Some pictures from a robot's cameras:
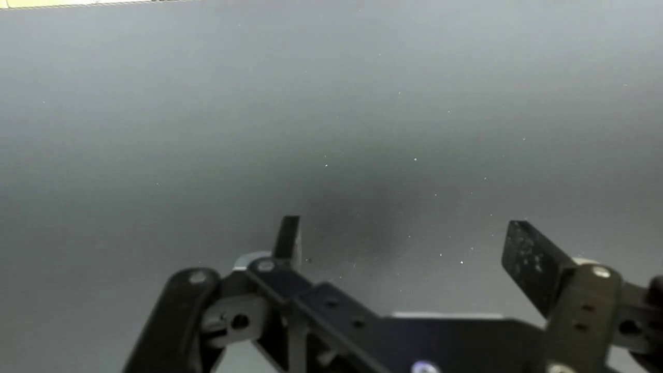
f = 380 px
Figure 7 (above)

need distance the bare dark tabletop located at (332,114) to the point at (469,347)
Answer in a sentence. The Euclidean distance from the bare dark tabletop located at (332,114) to the point at (469,347) measures 0.436 metres.
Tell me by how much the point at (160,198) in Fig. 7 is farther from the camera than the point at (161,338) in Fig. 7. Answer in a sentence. The extra depth of the point at (160,198) in Fig. 7 over the point at (161,338) in Fig. 7 is 0.450 metres.
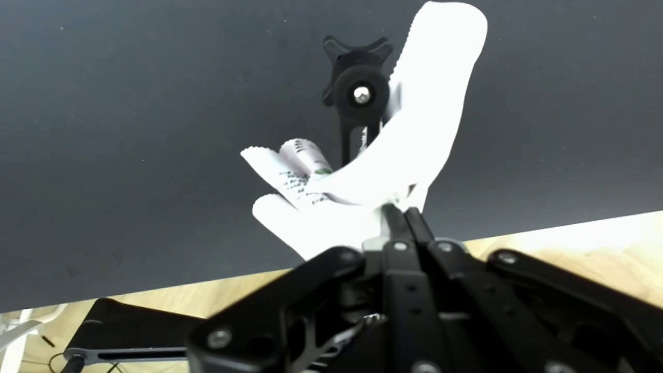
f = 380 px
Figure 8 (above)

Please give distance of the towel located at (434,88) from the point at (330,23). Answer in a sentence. The towel located at (434,88) and the point at (330,23) are 0.243 metres apart.
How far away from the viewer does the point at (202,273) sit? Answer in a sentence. Relative to the camera, the point at (202,273) sits at a depth of 0.526 metres.
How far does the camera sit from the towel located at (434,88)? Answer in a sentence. From where the picture was taken, the towel located at (434,88) is about 0.159 metres away.
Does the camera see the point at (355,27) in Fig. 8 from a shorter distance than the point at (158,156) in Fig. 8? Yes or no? yes
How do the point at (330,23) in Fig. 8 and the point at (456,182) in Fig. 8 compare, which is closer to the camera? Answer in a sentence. Weighing the point at (330,23) in Fig. 8 against the point at (456,182) in Fig. 8 for camera distance, the nearer is the point at (330,23) in Fig. 8.
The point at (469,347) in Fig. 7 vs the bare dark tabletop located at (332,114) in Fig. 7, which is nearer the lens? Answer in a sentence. Comparing the point at (469,347) in Fig. 7 and the bare dark tabletop located at (332,114) in Fig. 7, the smaller distance from the camera belongs to the point at (469,347) in Fig. 7.
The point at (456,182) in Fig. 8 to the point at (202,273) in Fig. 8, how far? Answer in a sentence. From the point at (456,182) in Fig. 8 to the point at (202,273) in Fig. 8 it is 0.359 metres.
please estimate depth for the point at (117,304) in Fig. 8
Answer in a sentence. The camera is separated from the point at (117,304) in Fig. 8 by 0.351 metres.
